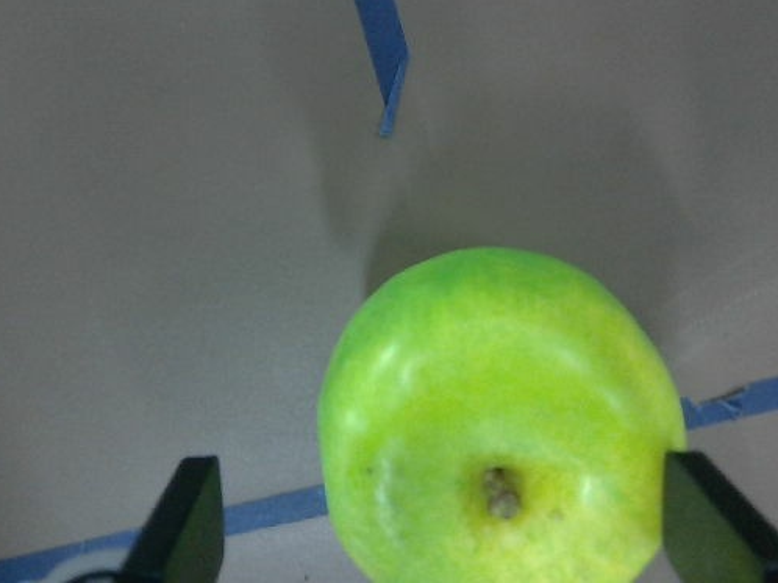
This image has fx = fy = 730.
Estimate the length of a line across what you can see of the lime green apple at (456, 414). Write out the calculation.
Actual span: about 7.9 cm
Edges: (319, 414), (681, 414)
Span in the image = 681 - 319 = 362 px
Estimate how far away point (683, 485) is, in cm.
13.5
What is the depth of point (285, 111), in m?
0.195
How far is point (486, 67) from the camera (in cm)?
18.9
